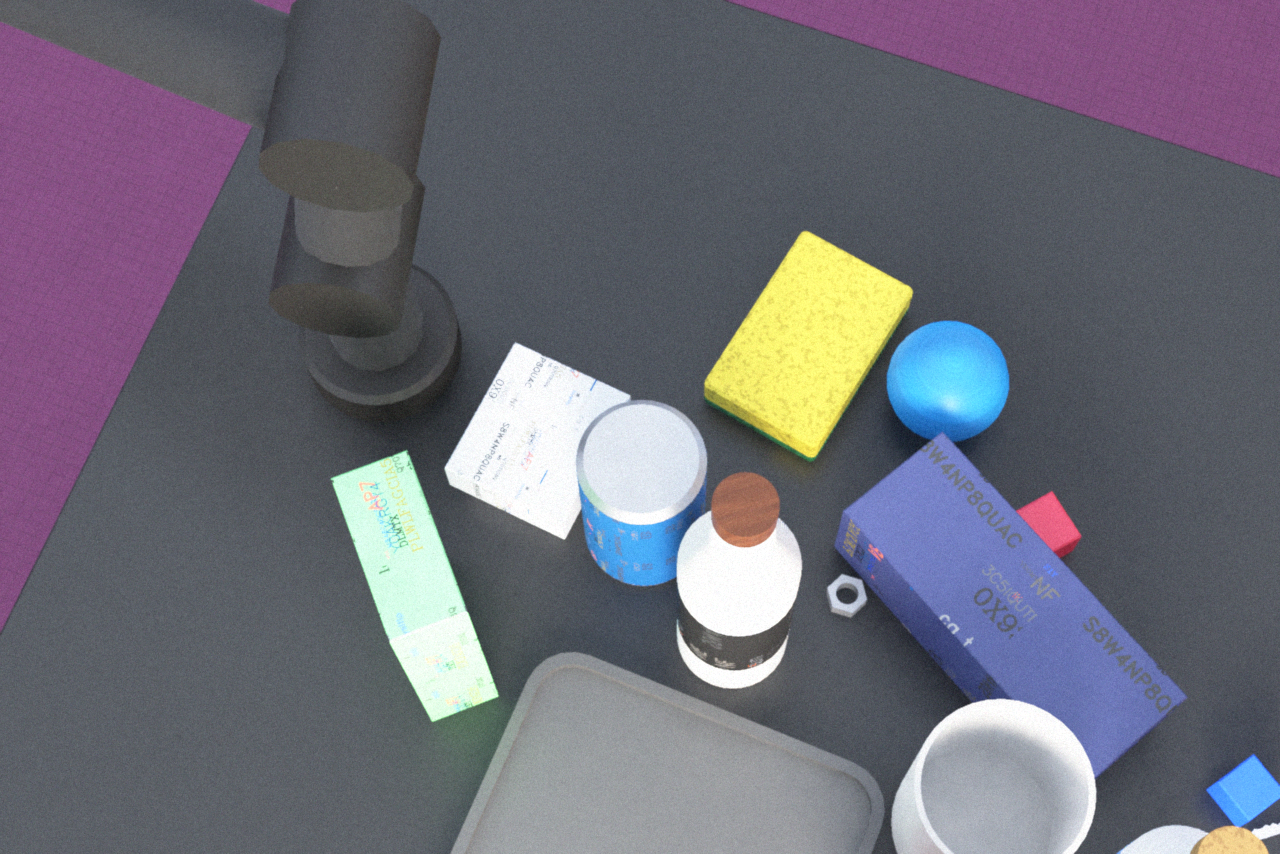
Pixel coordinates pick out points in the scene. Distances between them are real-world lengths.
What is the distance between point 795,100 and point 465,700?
41.3 cm

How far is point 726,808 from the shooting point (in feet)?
3.558

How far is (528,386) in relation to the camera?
1139 millimetres

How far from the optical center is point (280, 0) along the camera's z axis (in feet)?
7.171

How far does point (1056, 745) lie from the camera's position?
101.2 cm

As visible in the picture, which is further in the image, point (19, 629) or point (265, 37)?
point (19, 629)

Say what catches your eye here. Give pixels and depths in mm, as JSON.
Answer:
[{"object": "nut", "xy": [852, 585], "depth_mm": 1120}, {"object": "sponge", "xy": [807, 345], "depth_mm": 1148}]

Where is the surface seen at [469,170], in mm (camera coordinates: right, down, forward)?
(-101, -152, 1219)

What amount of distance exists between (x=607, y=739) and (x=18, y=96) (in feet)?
4.370

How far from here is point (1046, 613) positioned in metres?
1.052

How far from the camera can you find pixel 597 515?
3.392 ft

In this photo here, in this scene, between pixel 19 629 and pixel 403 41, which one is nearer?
pixel 403 41

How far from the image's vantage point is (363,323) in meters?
1.043

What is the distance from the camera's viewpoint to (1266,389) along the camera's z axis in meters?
1.163

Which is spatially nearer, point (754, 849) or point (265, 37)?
point (265, 37)

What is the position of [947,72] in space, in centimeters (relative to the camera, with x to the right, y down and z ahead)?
(18.5, -21.4, 123.6)

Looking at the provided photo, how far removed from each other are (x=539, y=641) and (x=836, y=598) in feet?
0.536

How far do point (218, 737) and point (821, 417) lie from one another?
0.371m
